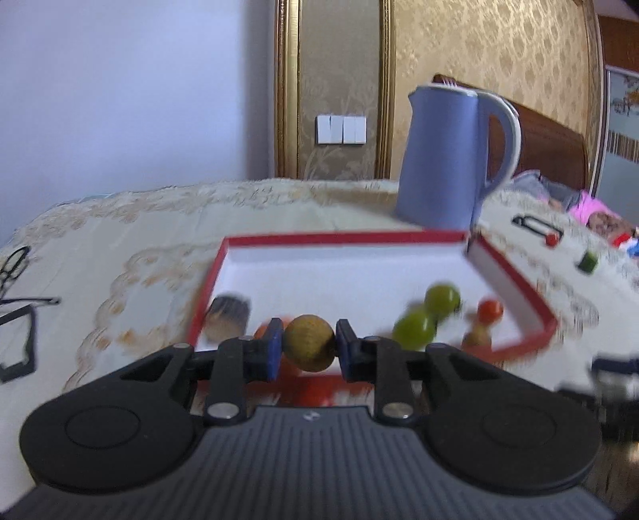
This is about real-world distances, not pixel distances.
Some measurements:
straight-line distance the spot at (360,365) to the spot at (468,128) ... 419mm.
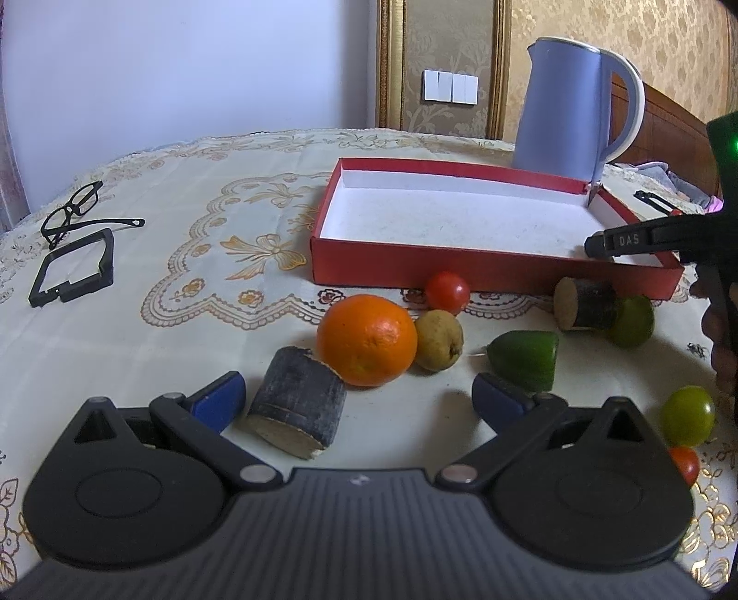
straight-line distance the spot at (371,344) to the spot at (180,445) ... 86mm.
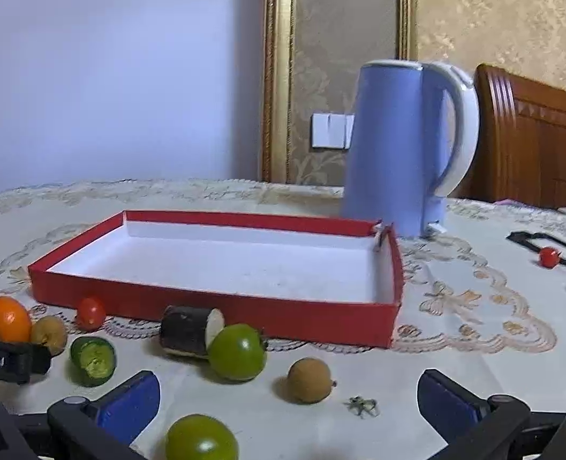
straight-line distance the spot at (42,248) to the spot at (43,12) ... 954mm.
